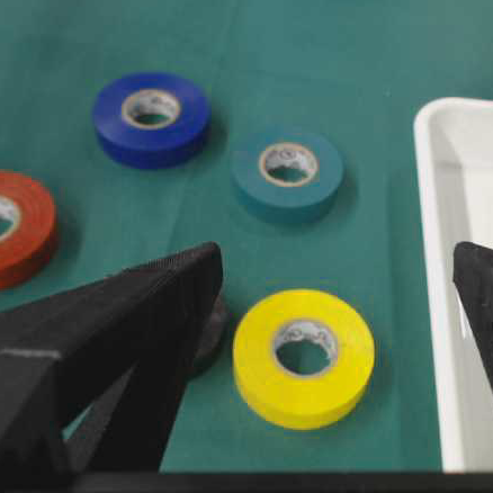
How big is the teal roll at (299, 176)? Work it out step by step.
Real size ≈ 6.9 cm
Opposite edges: (230, 171), (342, 180)
Size in the image = √((342 − 230)² + (180 − 171)²) = 112 px
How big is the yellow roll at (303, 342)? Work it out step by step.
Real size ≈ 7.6 cm
Opposite edges: (303, 289), (303, 429)
Size in the image = 429 − 289 = 140 px
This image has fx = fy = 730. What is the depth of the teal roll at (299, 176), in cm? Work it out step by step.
Depth = focal length × real size / size in the image = 730 × 6.9 / 112 = 45.0 cm
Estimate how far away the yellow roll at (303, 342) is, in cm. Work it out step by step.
Depth = focal length × real size / size in the image = 730 × 7.6 / 140 = 39.6 cm
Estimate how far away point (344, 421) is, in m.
0.380
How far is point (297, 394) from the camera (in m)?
0.367
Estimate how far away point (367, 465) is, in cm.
36.7
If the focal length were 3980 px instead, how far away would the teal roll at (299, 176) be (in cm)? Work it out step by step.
Depth = focal length × real size / size in the image = 3980 × 6.9 / 112 = 245.2 cm
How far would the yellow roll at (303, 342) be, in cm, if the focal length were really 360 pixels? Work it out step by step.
Depth = focal length × real size / size in the image = 360 × 7.6 / 140 = 19.5 cm
